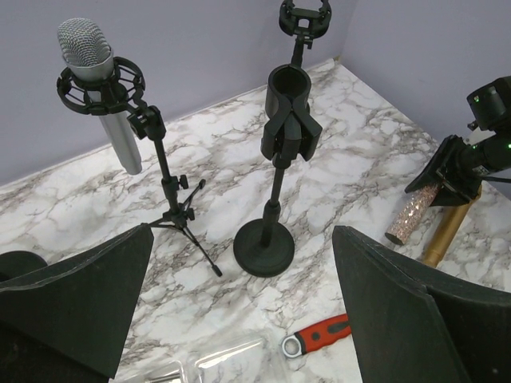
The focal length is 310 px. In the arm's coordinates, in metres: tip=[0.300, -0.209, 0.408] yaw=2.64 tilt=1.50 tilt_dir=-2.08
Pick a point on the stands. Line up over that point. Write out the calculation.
Stands: at (275, 191)
Spot straight below the gripper: (232, 360)
Gap right in the picture ~ 0.046 m
Gap up in the picture ~ 0.172 m
Picture right, in the arm's axes = (cos(yaw), sin(yaw)) = (cos(2.64), sin(2.64)) = (-0.877, 0.481)
Picture up, in the arm's axes = (-sin(yaw), cos(yaw)) = (-0.481, -0.877)
Move = gap right * picture right + gap up * picture up = 0.046 * (-0.877, 0.481) + 0.172 * (-0.481, -0.877) = (-0.123, -0.129) m
Goal = tip + move = (0.300, -0.209) + (-0.123, -0.129) = (0.177, -0.338) m
Length of the move = sqrt((-0.123)**2 + (-0.129)**2) = 0.178 m
Lined up to begin with (within 0.02 m)? 0.178 >= 0.02, so no
